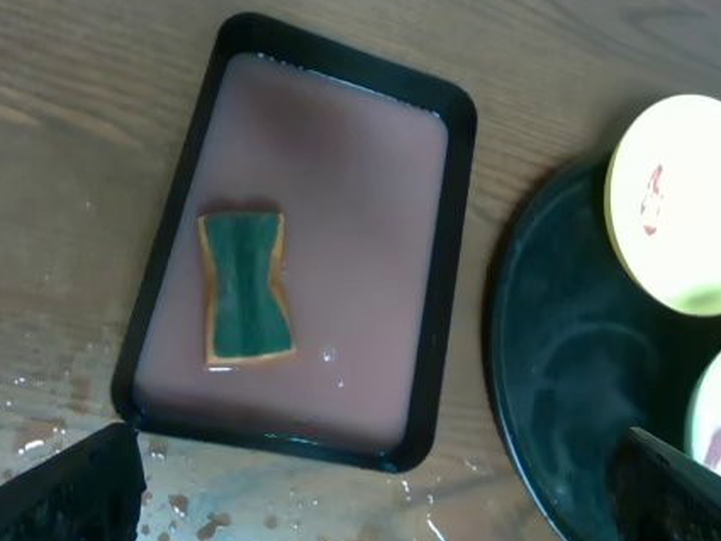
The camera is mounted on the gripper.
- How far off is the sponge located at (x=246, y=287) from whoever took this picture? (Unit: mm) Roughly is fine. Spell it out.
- Three hundred thirty-three millimetres
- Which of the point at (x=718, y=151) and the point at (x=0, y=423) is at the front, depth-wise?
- The point at (x=0, y=423)
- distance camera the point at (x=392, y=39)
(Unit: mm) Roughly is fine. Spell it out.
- Four hundred thirty-two millimetres
